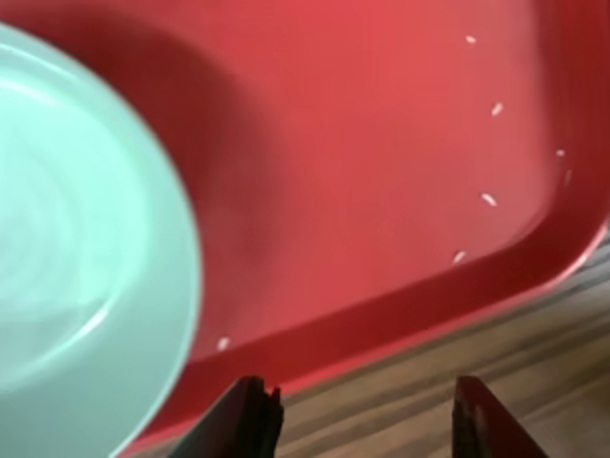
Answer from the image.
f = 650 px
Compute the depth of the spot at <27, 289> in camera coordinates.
196 millimetres.
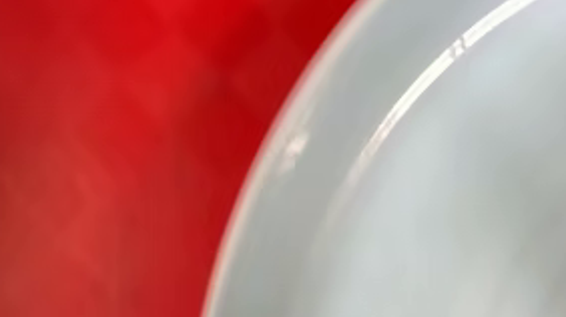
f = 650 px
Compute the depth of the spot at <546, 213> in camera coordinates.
103 millimetres.
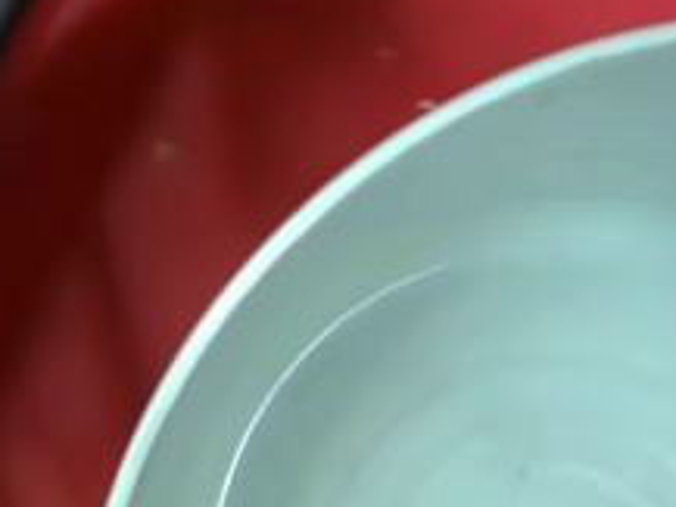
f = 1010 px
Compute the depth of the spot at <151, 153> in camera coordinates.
135 millimetres.
